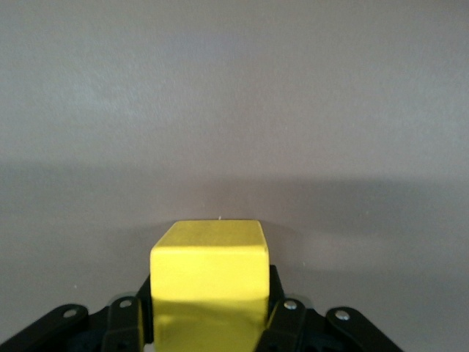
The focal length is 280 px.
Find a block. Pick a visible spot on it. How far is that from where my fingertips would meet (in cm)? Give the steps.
Where the fingertips would meet: pixel (217, 280), depth: about 16.4 cm
Block: pixel (209, 264), depth: about 11.7 cm
Ahead = object depth - fingertip depth = 11.7 - 16.4 = -4.7 cm
Right of the fingertips: about 0.0 cm
Down from the fingertips: about -2.4 cm
Straight-line distance = sqrt(ahead^2 + right^2 + down^2) = sqrt((-4.7)^2 + 0.0^2 + (-2.4)^2) = 5.3 cm
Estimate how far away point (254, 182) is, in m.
0.17
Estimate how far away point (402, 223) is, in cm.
16.6
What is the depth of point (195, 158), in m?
0.16
